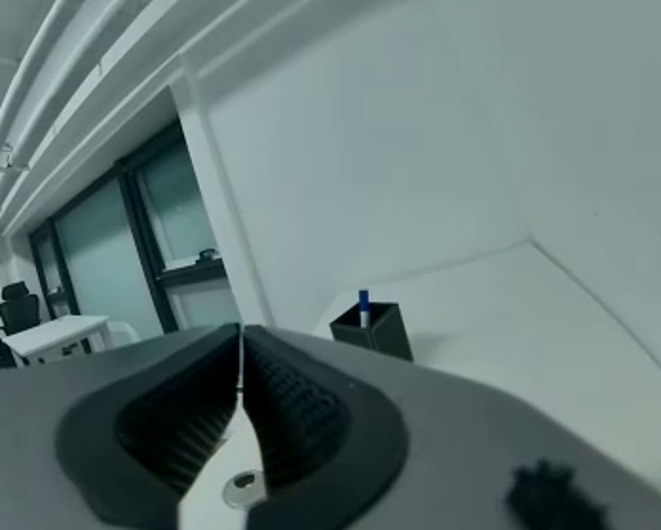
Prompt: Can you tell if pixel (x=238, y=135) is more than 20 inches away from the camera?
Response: yes

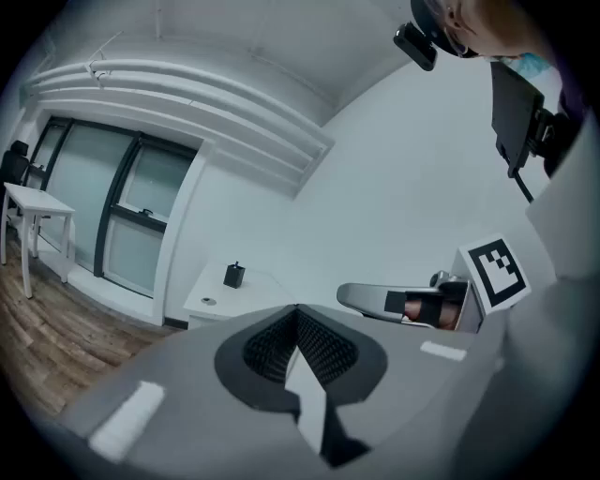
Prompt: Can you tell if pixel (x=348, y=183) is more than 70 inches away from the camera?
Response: no

